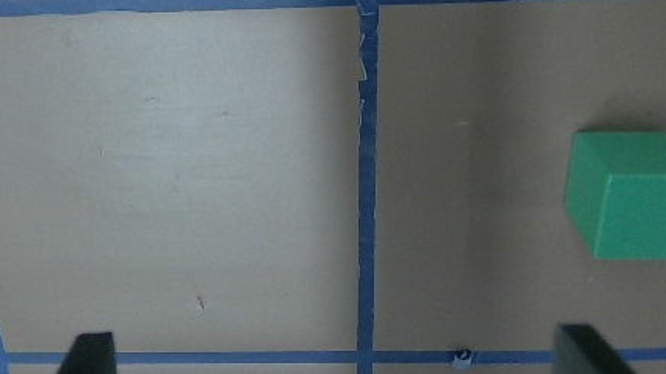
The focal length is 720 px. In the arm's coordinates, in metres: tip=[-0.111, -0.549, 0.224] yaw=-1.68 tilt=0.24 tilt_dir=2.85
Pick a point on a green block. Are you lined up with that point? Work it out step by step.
Green block: pixel (634, 201)
Where the gripper would land: (317, 43)
Offset right in the image ≈ 0.155 m
Offset up in the image ≈ -0.070 m
Image right, in the arm's axes = (cos(yaw), sin(yaw)) = (cos(-1.68), sin(-1.68)) = (-0.109, -0.994)
Image up, in the arm's axes = (-sin(yaw), cos(yaw)) = (0.994, -0.109)
Move = offset right × image right + offset up × image up = 0.155 × (-0.109, -0.994) + (-0.070) × (0.994, -0.109) = (-0.086, -0.146) m
New position = tip + move = (-0.111, -0.549) + (-0.086, -0.146) = (-0.197, -0.695) m
Length of the move = √((-0.086)² + (-0.146)²) = 0.169 m
Lined up (within 0.02 m)? 0.169 ≥ 0.02, so no
